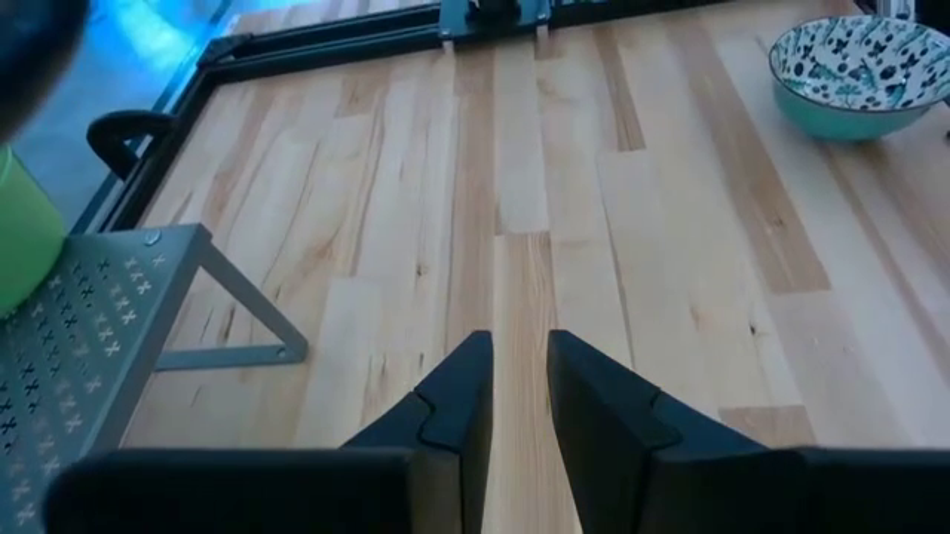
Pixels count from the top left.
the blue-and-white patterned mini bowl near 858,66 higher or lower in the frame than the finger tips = higher
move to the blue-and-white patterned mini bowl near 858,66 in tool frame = 0.29 meters to the right; 0.08 meters up; 0.32 meters forward
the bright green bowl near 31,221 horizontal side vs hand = left
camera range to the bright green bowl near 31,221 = 0.23 meters
